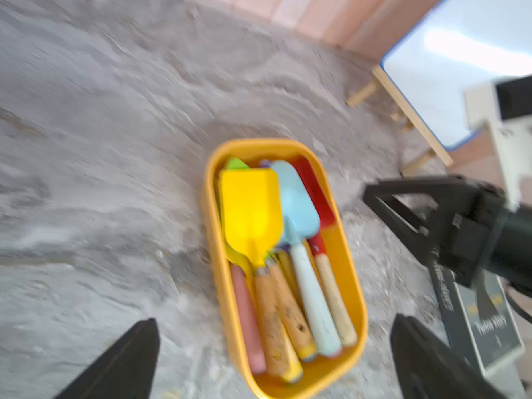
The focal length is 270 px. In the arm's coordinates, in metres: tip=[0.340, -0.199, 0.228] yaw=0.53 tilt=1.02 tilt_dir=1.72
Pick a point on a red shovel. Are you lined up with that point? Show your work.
Red shovel: pixel (313, 188)
Going straight down, the gripper lands at: (161, 319)
Offset right in the image ~ 0.147 m
Offset up in the image ~ 0.135 m
Image right, in the arm's axes = (cos(yaw), sin(yaw)) = (cos(0.53), sin(0.53)) = (0.863, 0.506)
Image up, in the arm's axes = (-sin(yaw), cos(yaw)) = (-0.506, 0.863)
Move = offset right * image right + offset up * image up = 0.147 * (0.863, 0.506) + 0.135 * (-0.506, 0.863) = (0.059, 0.191) m
Target = tip + move = (0.340, -0.199) + (0.059, 0.191) = (0.399, -0.008) m
Distance to move = sqrt(0.059**2 + 0.191**2) = 0.200 m
Lined up (within 0.02 m)? 0.200 >= 0.02, so no
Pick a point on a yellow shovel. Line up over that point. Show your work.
Yellow shovel: pixel (249, 209)
Going straight down, the gripper lands at: (161, 319)
Offset right in the image ~ 0.062 m
Offset up in the image ~ 0.098 m
Image right, in the arm's axes = (cos(yaw), sin(yaw)) = (cos(0.53), sin(0.53)) = (0.863, 0.506)
Image up, in the arm's axes = (-sin(yaw), cos(yaw)) = (-0.506, 0.863)
Move = offset right * image right + offset up * image up = 0.062 * (0.863, 0.506) + 0.098 * (-0.506, 0.863) = (0.004, 0.116) m
Target = tip + move = (0.340, -0.199) + (0.004, 0.116) = (0.344, -0.083) m
Distance to move = sqrt(0.004**2 + 0.116**2) = 0.116 m
Already lined up (within 0.02 m)? 0.116 >= 0.02, so no
